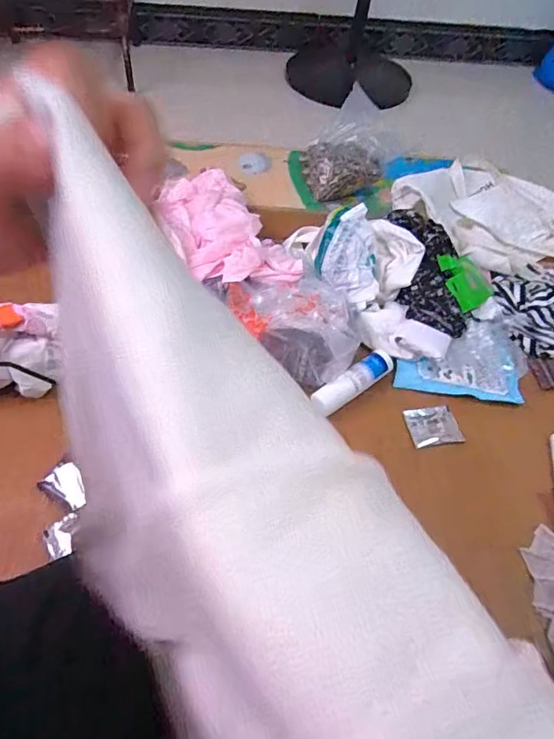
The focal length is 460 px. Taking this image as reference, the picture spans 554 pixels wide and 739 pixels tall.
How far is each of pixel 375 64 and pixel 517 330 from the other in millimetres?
1047

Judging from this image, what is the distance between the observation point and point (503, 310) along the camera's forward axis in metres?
0.82

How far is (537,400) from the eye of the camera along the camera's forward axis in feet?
2.56

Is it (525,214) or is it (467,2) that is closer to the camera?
(525,214)

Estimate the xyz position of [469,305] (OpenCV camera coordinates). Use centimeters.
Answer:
(31.7, -11.0, 76.9)

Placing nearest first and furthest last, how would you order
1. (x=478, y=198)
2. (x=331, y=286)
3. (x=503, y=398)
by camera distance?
(x=503, y=398)
(x=331, y=286)
(x=478, y=198)

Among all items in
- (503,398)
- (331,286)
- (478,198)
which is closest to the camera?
(503,398)

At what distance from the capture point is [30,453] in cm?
62.6

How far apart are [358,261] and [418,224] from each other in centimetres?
14.9

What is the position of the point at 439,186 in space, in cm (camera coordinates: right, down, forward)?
(34.3, -39.3, 95.4)

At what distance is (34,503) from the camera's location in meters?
0.60

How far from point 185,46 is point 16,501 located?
1466 millimetres

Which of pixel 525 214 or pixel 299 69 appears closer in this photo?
pixel 525 214

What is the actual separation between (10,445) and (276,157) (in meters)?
0.84

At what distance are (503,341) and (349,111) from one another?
605mm

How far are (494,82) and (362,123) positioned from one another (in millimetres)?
832

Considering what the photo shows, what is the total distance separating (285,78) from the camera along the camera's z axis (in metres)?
1.41

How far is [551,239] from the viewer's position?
0.98 meters

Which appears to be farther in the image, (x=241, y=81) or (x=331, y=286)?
(x=241, y=81)

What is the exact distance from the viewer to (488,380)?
29.53 inches

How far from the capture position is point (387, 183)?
97.9 cm

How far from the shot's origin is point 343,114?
3.237 feet

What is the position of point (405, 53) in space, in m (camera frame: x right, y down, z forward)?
(0.412, -1.014, 1.385)
